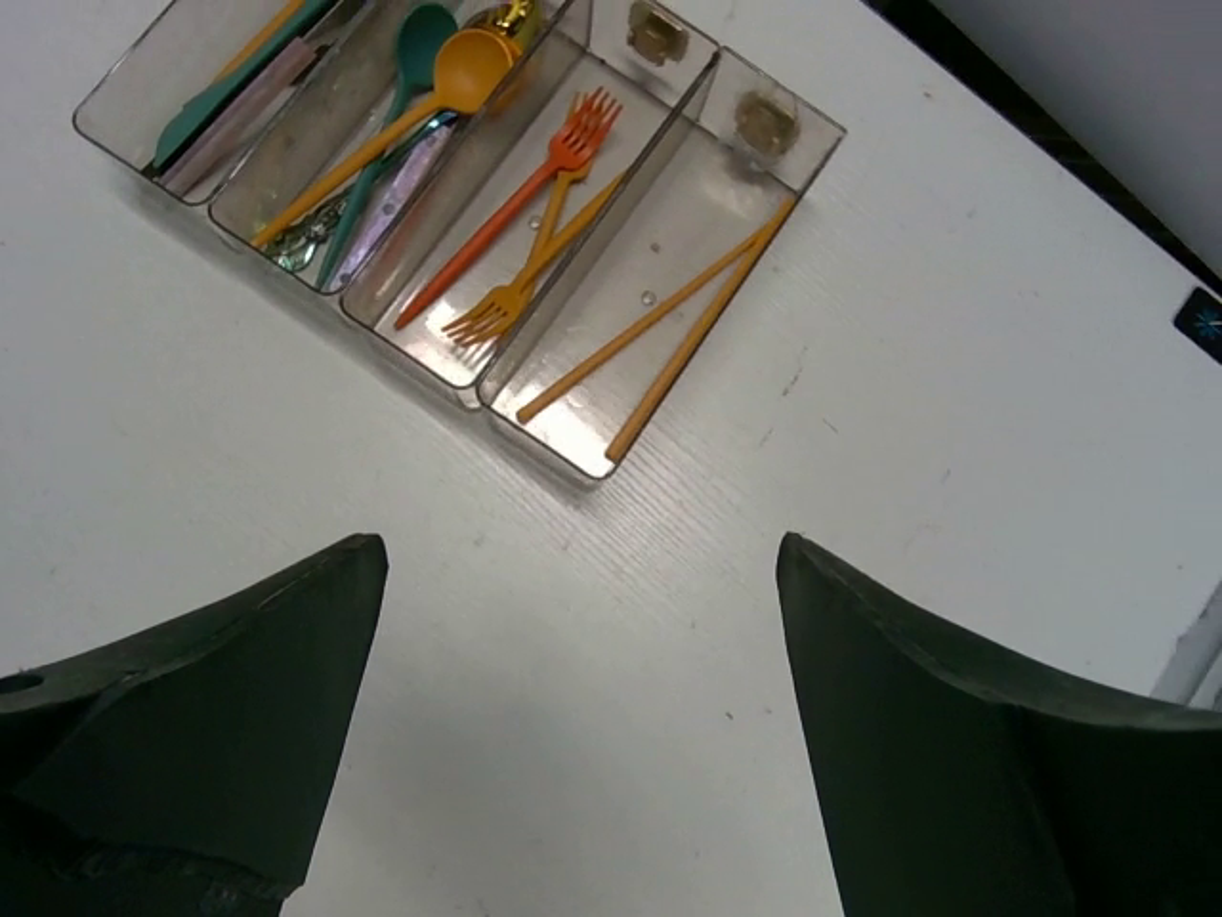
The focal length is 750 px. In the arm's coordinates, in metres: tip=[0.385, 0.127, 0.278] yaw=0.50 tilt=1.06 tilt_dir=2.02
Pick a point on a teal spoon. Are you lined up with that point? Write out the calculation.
Teal spoon: pixel (417, 52)
Going straight down, the gripper lands at: (551, 583)
Offset right in the picture ≈ -0.084 m
Offset up in the picture ≈ 0.291 m
Picture right, in the arm's axes = (cos(yaw), sin(yaw)) = (cos(0.50), sin(0.50)) = (0.878, 0.479)
Picture up, in the arm's axes = (-sin(yaw), cos(yaw)) = (-0.479, 0.878)
Move = offset right × picture right + offset up × picture up = -0.084 × (0.878, 0.479) + 0.291 × (-0.479, 0.878) = (-0.213, 0.215) m
Target = tip + move = (0.385, 0.127) + (-0.213, 0.215) = (0.172, 0.342) m
Distance to move = √((-0.213)² + 0.215²) = 0.303 m
Lined up (within 0.02 m)? 0.303 ≥ 0.02, so no
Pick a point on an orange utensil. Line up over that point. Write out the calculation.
Orange utensil: pixel (575, 144)
Going straight down, the gripper lands at: (551, 583)
Offset right in the picture ≈ 0.007 m
Offset up in the picture ≈ 0.250 m
Picture right, in the arm's axes = (cos(yaw), sin(yaw)) = (cos(0.50), sin(0.50)) = (0.878, 0.479)
Picture up, in the arm's axes = (-sin(yaw), cos(yaw)) = (-0.479, 0.878)
Move = offset right × picture right + offset up × picture up = 0.007 × (0.878, 0.479) + 0.250 × (-0.479, 0.878) = (-0.114, 0.223) m
Target = tip + move = (0.385, 0.127) + (-0.114, 0.223) = (0.271, 0.350) m
Distance to move = √((-0.114)² + 0.223²) = 0.250 m
Lined up before moving (within 0.02 m)? 0.250 ≥ 0.02, so no
